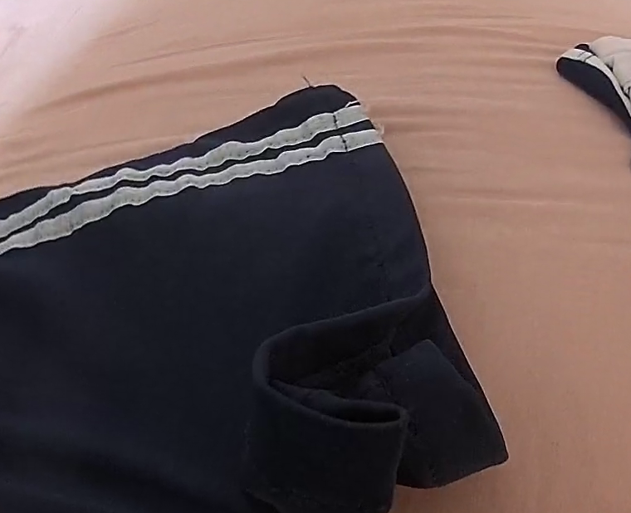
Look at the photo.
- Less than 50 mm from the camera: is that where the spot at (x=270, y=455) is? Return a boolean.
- False
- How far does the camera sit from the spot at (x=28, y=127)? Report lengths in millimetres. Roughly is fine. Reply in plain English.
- The camera is 319 mm from the spot at (x=28, y=127).
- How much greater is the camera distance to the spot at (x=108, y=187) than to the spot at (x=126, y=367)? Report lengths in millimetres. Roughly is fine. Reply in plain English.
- Just about 54 mm.
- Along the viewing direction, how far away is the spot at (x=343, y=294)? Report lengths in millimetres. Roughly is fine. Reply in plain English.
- Depth: 159 mm.
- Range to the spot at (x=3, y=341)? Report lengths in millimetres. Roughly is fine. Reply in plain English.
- The camera is 172 mm from the spot at (x=3, y=341).
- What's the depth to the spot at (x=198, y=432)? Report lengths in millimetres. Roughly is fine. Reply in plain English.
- Close to 143 mm.
